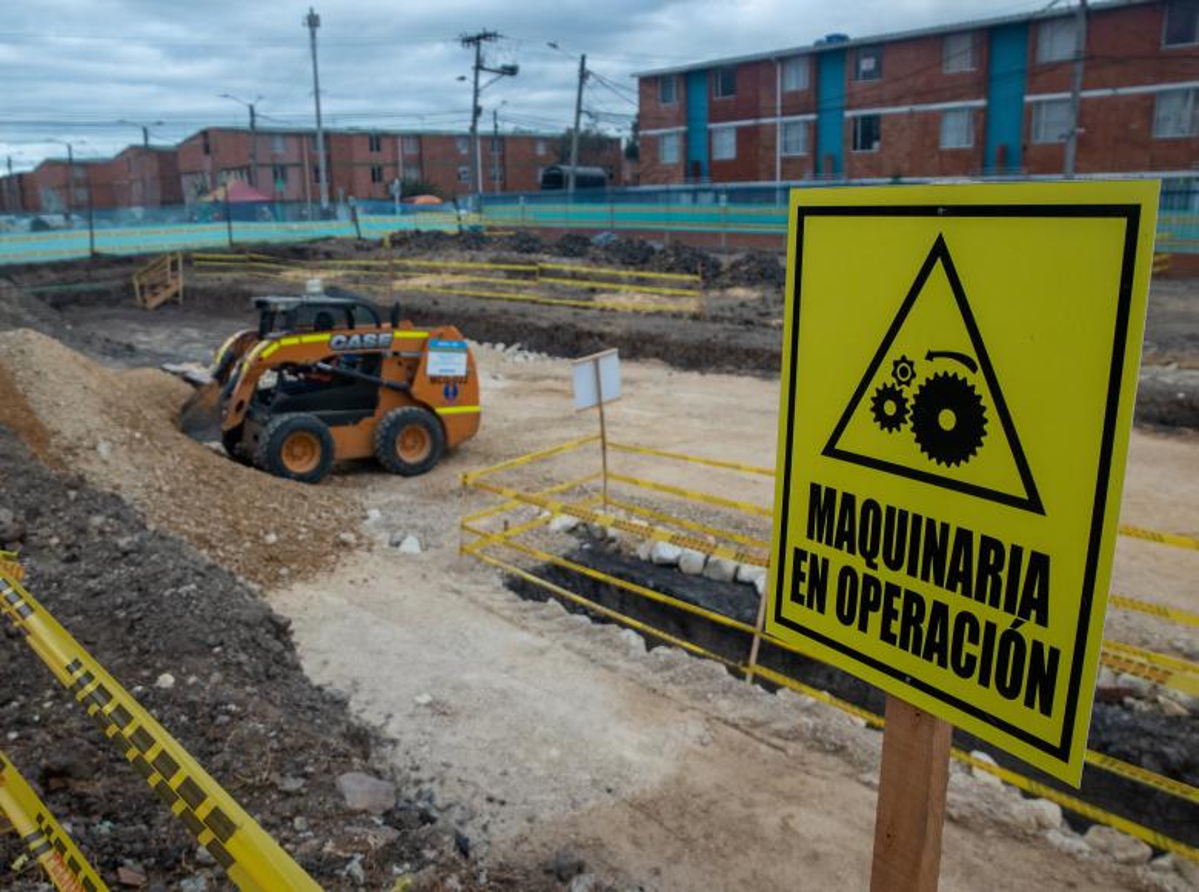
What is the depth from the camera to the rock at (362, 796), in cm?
524.2
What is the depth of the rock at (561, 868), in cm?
510.5
